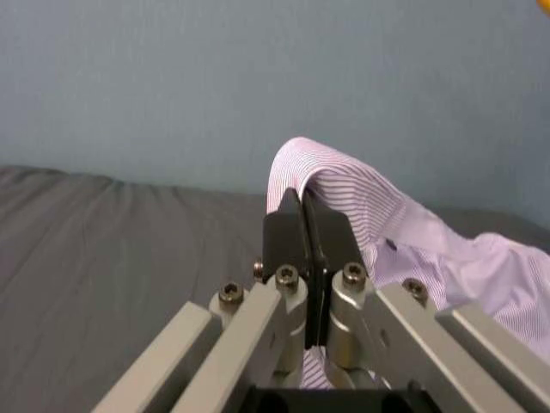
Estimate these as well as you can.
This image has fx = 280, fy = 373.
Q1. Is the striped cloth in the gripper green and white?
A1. No, it's pink and white.

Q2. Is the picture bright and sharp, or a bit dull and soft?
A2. It is a bit dull and soft, with even, muted lighting.

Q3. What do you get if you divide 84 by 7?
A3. Dividing 84 by 7 gives 12.

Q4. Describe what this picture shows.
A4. A robot gripper with black fingertips is at a striped, shirt-like garment lying on a dark grey cloth surface, with a plain blue-grey backdrop behind.

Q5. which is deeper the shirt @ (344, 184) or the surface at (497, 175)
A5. The surface at (497, 175).

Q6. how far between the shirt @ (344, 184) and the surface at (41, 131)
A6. Approx. 67.8 cm.

